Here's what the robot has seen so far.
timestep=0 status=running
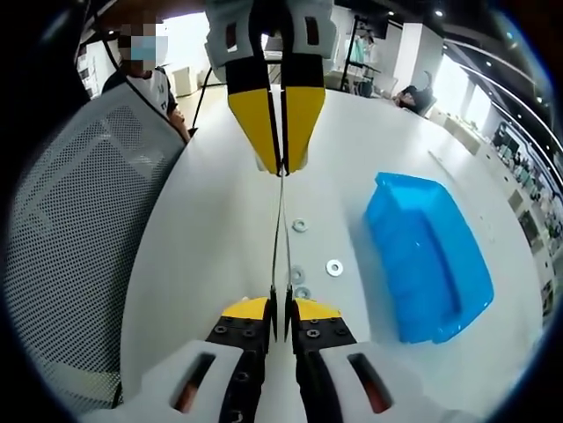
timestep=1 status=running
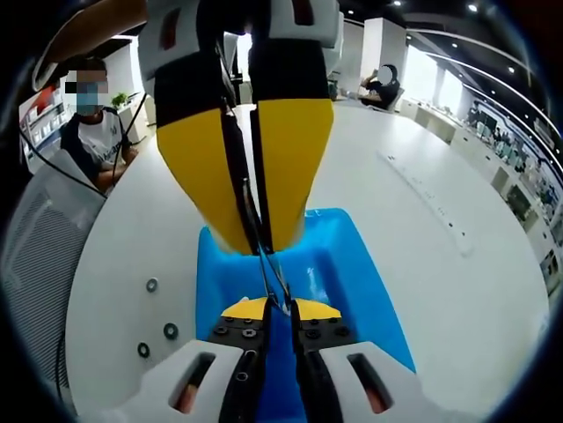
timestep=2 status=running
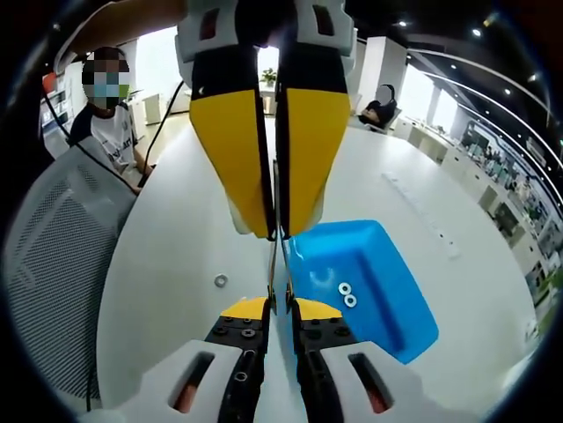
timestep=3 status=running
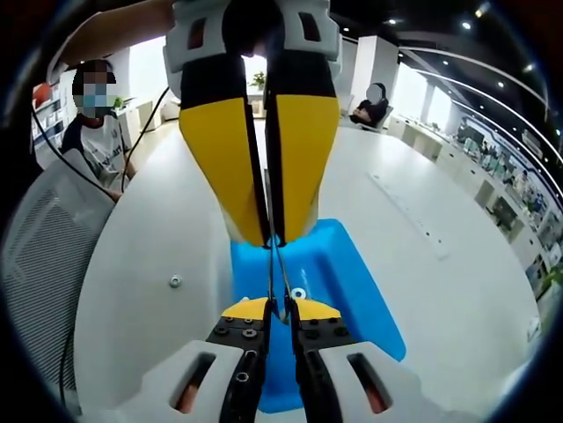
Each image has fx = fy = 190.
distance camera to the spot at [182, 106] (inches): 2
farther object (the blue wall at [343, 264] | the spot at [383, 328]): blue wall at [343, 264]
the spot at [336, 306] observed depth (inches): 7
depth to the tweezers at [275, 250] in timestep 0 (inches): 6
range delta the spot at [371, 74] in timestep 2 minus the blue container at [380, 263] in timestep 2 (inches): 101
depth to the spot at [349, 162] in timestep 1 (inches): 13
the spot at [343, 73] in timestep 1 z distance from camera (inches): 105
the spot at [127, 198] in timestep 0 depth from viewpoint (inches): 7
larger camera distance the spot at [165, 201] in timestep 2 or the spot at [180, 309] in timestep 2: spot at [165, 201] in timestep 2
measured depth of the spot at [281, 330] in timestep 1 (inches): 5
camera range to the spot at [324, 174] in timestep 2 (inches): 2
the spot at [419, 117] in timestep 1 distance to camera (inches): 78
